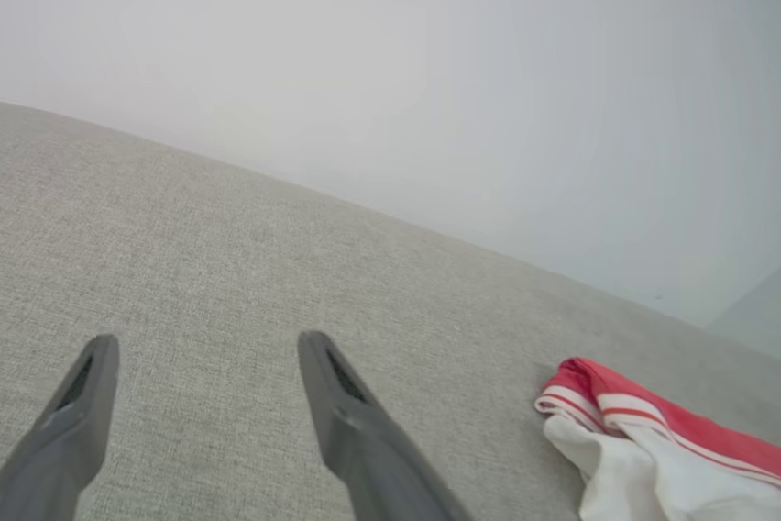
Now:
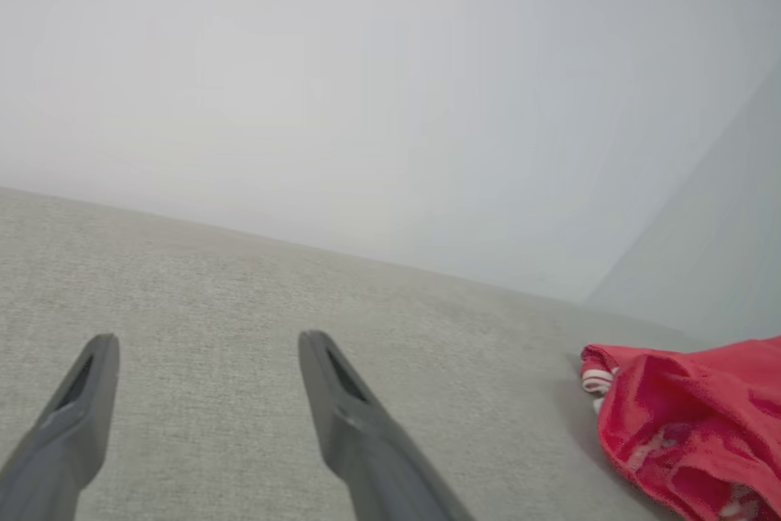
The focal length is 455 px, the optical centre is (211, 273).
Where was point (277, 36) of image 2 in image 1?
out of view
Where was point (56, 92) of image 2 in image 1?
[179, 42]
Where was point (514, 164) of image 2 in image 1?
[654, 165]
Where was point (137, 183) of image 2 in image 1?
[242, 141]
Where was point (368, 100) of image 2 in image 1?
[501, 76]
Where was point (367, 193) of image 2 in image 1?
[481, 177]
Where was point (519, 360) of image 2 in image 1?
[632, 369]
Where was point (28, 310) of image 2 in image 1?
[149, 242]
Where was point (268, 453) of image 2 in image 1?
hidden
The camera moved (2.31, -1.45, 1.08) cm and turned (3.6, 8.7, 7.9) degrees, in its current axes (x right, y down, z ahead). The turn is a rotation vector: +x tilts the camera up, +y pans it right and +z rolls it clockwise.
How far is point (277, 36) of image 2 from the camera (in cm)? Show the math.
Match in image 1: out of view, so can't triangulate
Depth by eye ≈ 46.1 cm
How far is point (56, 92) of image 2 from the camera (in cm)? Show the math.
Match in image 1: (179, 42)
Lens distortion: small
Corrected for the turn = (179, 42) rotated by (-3.6, -8.7, -7.9) degrees = (81, 82)
Disparity in x = 81 − 56 = 25 px
Pixels from centre = 81 − 211 = -130 px
Depth = (focal length × move right − pixels from centre × move ahead) / disparity = (455 × 2.31 − (-130) × 1.08) / 25 = (1051.05 − (-140.4)) / 25 = 1191.45 / 25 = 47.7 cm
